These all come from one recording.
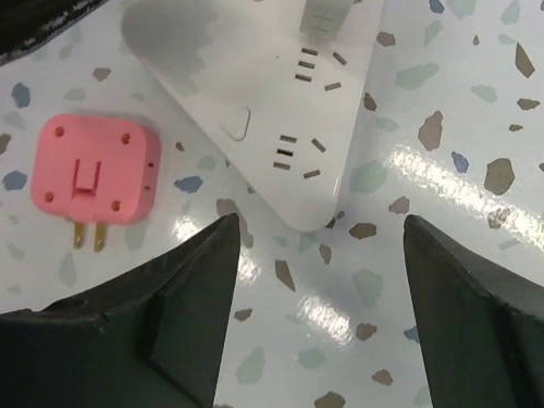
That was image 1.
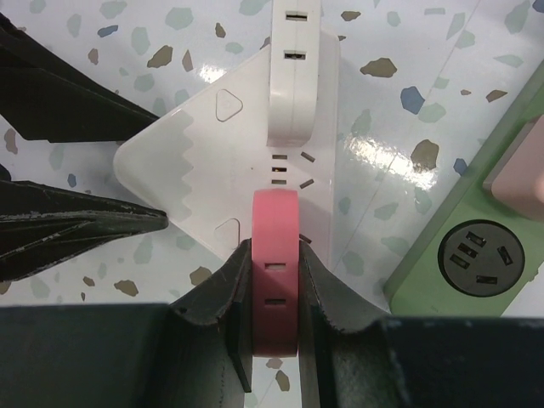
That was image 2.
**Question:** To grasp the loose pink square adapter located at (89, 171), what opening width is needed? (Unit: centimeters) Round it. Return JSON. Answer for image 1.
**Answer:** {"value_cm": 7}

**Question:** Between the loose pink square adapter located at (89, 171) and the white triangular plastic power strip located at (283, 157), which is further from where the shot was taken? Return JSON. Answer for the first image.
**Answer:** {"value": "loose pink square adapter"}

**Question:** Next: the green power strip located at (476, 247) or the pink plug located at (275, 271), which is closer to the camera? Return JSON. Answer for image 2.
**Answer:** {"value": "pink plug"}

